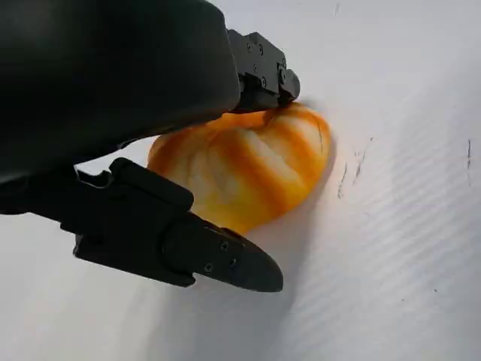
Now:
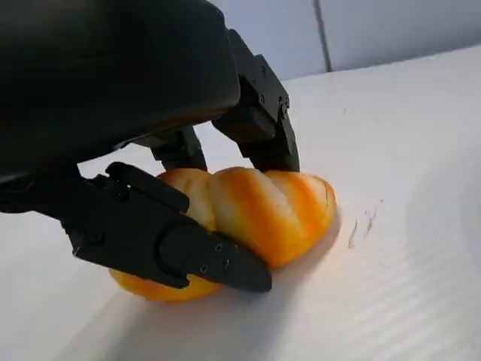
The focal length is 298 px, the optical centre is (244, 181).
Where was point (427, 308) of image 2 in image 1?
[403, 257]
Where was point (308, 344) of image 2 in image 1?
[305, 294]
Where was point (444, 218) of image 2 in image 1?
[430, 159]
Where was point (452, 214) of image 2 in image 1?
[437, 153]
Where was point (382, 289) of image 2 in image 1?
[367, 240]
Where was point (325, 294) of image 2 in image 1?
[318, 247]
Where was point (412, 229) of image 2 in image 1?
[398, 173]
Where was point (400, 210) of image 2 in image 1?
[388, 151]
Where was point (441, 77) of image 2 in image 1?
out of view
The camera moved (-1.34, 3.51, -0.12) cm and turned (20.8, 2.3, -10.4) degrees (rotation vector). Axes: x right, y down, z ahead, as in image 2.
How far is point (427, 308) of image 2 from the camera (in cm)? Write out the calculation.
Match in image 1: (403, 257)
Lens distortion: small
Without the rotation = (403, 257) rotated by (-20.8, -2.3, 10.4) degrees = (388, 421)
Disparity in y = 421 − 308 = 113 px
Pixels from centre = 421 − 181 = 240 px
Depth = (focal length × move down − pixels from centre × move ahead) / disparity = (298 × 3.51 − 240 × (-0.12)) / 113 = (1045.98 − (-28.8)) / 113 = 1074.78 / 113 = 9.5 cm
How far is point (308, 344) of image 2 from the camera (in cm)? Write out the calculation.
Match in image 1: (305, 294)
Lens distortion: small
Without the rotation = (305, 294) rotated by (-20.8, -2.3, 10.4) degrees = (268, 455)
Disparity in y = 455 − 344 = 111 px
Pixels from centre = 455 − 181 = 274 px
Depth = (focal length × move down − pixels from centre × move ahead) / disparity = (298 × 3.51 − 274 × (-0.12)) / 111 = (1045.98 − (-32.88)) / 111 = 1078.86 / 111 = 9.7 cm
